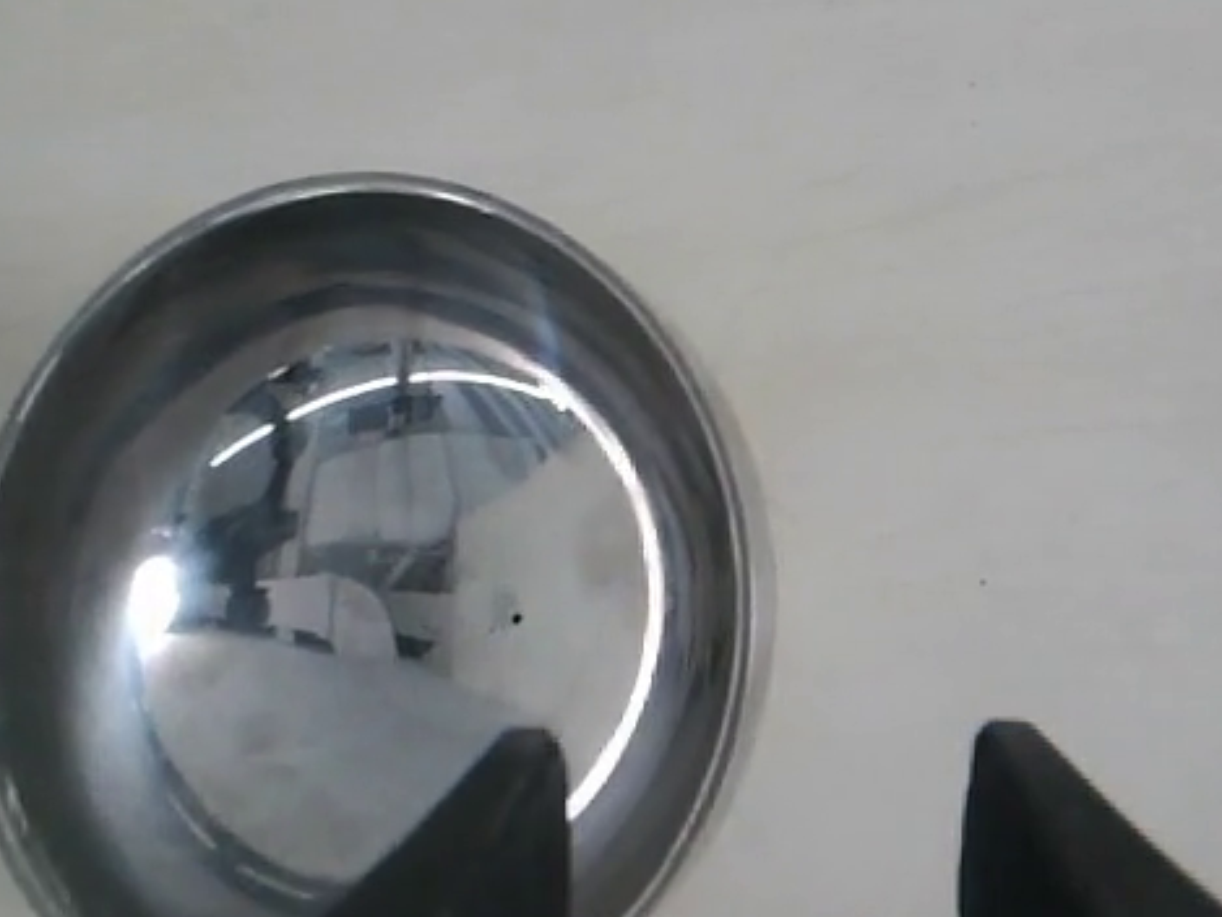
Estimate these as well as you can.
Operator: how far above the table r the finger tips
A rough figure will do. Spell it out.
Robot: Thirteen centimetres.
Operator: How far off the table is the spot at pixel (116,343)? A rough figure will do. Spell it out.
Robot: Six centimetres.
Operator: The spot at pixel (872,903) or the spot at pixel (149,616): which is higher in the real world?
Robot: The spot at pixel (149,616).
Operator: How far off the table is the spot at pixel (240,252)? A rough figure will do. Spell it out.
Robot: Six centimetres.
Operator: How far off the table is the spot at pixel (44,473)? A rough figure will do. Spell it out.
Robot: Five centimetres.
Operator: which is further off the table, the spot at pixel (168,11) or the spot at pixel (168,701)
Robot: The spot at pixel (168,701).
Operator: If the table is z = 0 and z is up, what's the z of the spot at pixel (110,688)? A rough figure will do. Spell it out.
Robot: Four centimetres.
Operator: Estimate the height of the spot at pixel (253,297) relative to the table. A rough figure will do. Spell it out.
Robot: Five centimetres.
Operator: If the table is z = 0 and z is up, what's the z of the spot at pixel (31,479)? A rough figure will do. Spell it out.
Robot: Five centimetres.
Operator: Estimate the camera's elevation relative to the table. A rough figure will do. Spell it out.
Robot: Twenty-five centimetres.
